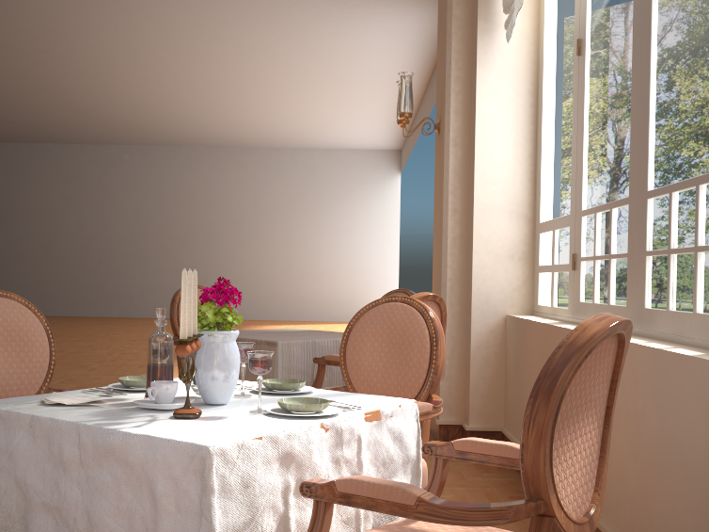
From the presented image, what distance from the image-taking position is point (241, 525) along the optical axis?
1554 mm

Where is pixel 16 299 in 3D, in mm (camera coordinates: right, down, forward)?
(-1063, 107, 2605)

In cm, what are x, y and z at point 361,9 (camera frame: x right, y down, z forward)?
(8, -286, 942)

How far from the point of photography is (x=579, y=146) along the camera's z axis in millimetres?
3865

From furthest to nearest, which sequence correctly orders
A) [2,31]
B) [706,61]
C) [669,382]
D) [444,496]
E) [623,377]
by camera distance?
[2,31] → [444,496] → [623,377] → [706,61] → [669,382]

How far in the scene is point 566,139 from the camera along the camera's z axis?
4146 mm

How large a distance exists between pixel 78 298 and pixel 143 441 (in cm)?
1871

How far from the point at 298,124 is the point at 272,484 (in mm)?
15193

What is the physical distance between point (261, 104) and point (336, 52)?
12.2ft

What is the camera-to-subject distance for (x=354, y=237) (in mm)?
19364

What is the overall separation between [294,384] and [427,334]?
65cm

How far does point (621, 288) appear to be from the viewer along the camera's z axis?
3.26 meters

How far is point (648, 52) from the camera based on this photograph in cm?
300

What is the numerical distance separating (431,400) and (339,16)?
775 cm

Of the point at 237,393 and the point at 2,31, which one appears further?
the point at 2,31

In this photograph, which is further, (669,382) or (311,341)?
(311,341)

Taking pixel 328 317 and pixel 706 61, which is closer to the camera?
pixel 706 61

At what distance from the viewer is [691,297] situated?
2.59 meters

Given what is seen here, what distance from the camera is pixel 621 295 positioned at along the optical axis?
3.26 meters

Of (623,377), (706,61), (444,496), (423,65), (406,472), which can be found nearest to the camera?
(406,472)

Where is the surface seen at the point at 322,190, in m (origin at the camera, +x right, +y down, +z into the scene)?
(-0.73, -1.74, 19.38)

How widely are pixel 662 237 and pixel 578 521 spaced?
1598 mm

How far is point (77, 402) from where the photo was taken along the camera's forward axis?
6.26 ft
